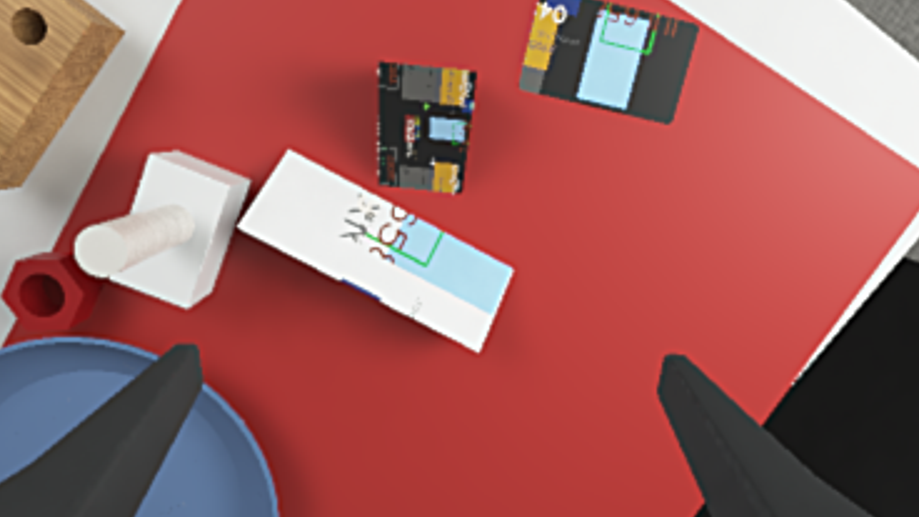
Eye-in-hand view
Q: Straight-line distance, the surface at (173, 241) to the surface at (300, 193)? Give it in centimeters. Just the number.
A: 6.9
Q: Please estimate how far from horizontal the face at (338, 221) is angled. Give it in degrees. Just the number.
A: 35
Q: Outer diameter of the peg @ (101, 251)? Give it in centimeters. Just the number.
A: 2.1
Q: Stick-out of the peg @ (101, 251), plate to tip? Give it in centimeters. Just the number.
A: 6.7
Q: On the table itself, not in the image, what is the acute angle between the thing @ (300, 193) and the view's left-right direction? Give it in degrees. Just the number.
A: 29
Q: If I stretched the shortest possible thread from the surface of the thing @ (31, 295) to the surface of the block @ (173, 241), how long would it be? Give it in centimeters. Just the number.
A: 2.4
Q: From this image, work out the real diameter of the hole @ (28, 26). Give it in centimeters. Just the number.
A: 1.7
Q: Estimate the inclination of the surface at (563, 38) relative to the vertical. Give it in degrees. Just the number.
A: 90
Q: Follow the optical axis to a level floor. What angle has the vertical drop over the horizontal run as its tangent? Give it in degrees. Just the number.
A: 78
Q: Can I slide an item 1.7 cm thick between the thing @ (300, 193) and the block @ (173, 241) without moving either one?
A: no
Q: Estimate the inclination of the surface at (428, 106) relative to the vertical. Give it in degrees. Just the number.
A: 55
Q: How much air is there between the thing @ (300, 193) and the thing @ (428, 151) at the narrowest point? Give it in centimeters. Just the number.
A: 0.6
